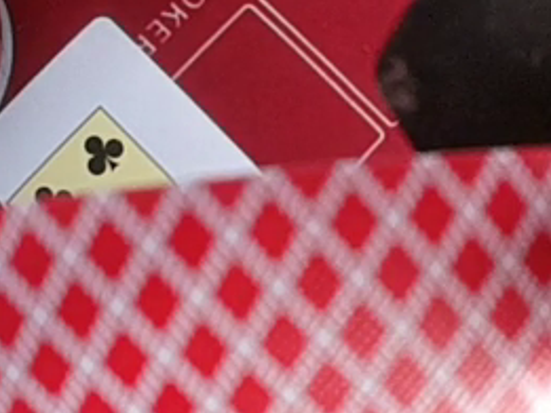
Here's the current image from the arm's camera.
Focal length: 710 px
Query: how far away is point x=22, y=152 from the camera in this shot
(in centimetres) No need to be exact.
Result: ~16 cm.
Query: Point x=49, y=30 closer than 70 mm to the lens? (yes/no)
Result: No.
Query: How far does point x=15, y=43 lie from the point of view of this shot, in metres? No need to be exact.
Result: ~0.16 m.
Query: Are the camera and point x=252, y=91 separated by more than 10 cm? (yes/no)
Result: Yes.
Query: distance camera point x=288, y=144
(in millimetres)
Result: ~167 mm.
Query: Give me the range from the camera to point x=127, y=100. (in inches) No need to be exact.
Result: ~6 in.
